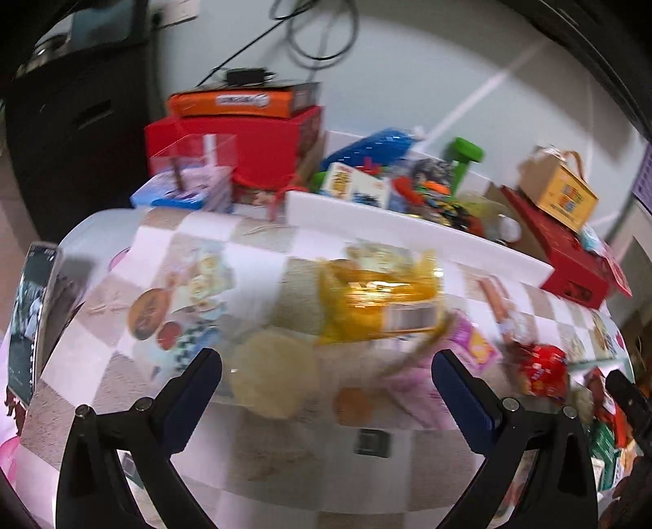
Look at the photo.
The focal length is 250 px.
The spot at (138, 248) lies at roughly 21 cm from the camera.
The nearer to the camera, of the spot at (420, 239) and the spot at (277, 322), is the spot at (277, 322).
In this image, the depth of the spot at (241, 453) is roughly 13 cm.
From where the picture was taken, the spot at (447, 92) is about 36 cm away.
The distance from the spot at (138, 248) to the spot at (420, 239) is 32 cm.
Relative to the camera, the spot at (481, 223) sits at a depth of 39 cm.
The z-distance from the camera to the spot at (417, 272) is 18 cm.
